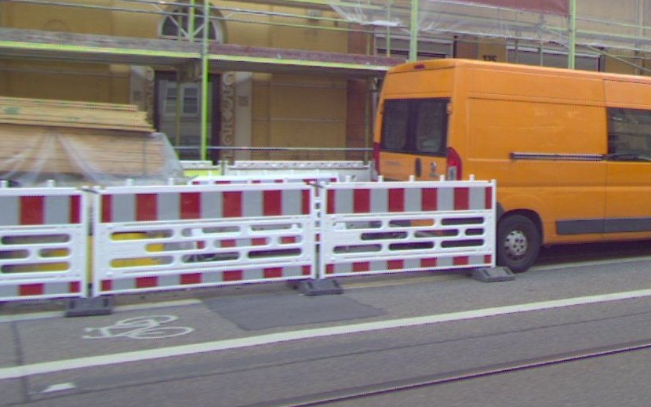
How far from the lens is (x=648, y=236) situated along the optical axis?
452 inches

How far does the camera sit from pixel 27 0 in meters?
10.1

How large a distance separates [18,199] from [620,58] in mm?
13405

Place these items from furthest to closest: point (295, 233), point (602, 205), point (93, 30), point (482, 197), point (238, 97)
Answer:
point (238, 97)
point (93, 30)
point (295, 233)
point (602, 205)
point (482, 197)

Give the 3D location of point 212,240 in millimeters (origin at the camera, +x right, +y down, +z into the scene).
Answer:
(-1382, 426, 9961)

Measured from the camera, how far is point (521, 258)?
29.8 feet

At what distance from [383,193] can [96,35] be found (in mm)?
4134

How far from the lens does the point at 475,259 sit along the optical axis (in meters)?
8.70

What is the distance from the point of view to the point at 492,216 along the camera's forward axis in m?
8.76

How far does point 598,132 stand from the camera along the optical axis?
943 cm

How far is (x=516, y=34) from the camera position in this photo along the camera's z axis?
12138 millimetres

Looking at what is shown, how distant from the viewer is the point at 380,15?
1209cm

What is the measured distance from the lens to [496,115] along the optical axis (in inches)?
345

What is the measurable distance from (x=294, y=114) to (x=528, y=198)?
15.9 ft

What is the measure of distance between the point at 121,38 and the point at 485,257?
631 cm

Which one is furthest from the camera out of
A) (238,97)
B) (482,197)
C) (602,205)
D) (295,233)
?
(238,97)

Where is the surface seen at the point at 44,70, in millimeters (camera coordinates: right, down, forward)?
(-3829, -1775, 11143)

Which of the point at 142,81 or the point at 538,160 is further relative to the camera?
the point at 142,81

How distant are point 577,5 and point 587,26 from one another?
0.45 metres

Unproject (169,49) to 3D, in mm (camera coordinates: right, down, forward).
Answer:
(-1971, -1906, 10076)

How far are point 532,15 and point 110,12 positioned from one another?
7699 millimetres

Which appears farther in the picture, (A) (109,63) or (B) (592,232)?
(A) (109,63)
